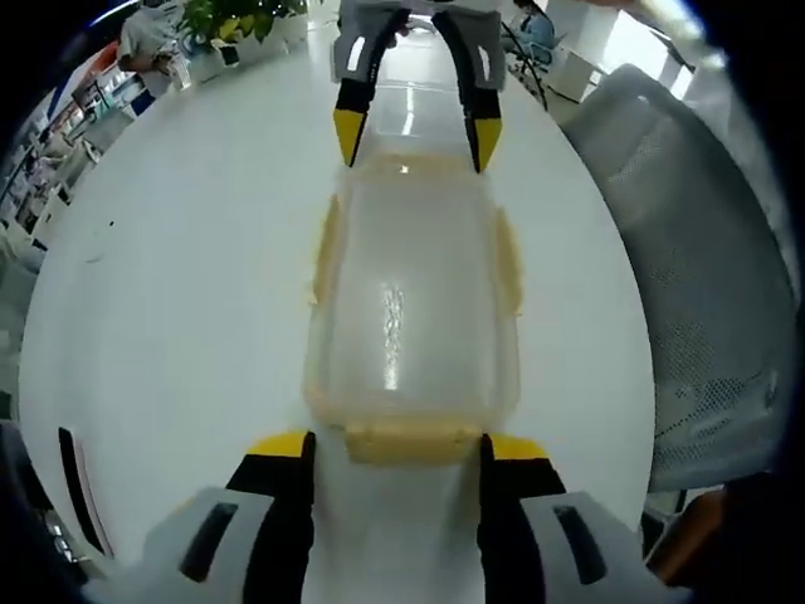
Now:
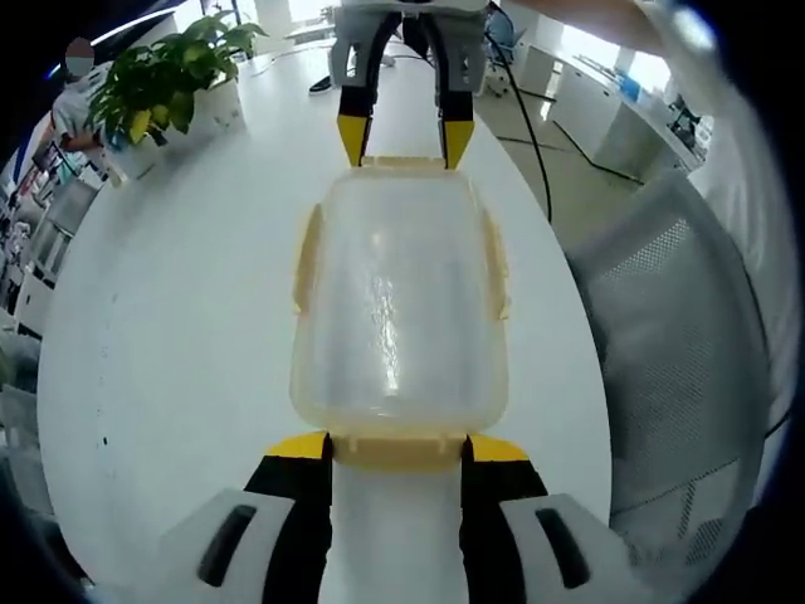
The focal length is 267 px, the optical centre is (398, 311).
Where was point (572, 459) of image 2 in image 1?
[582, 217]
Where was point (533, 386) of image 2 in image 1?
[531, 156]
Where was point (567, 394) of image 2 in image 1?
[563, 173]
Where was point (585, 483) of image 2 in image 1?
[603, 248]
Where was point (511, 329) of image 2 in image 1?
[510, 128]
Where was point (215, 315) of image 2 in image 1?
[281, 109]
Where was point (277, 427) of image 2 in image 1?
[314, 144]
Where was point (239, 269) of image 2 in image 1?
[308, 92]
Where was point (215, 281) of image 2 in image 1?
[285, 98]
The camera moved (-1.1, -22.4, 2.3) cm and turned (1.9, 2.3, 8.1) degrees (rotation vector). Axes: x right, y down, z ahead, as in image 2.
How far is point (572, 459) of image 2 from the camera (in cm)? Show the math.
Match in image 1: (582, 217)
Lens distortion: too large to triangulate
Estimated depth: about 16.6 cm
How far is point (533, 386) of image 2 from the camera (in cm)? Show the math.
Match in image 1: (531, 156)
Lens distortion: too large to triangulate
Estimated depth: about 19.3 cm
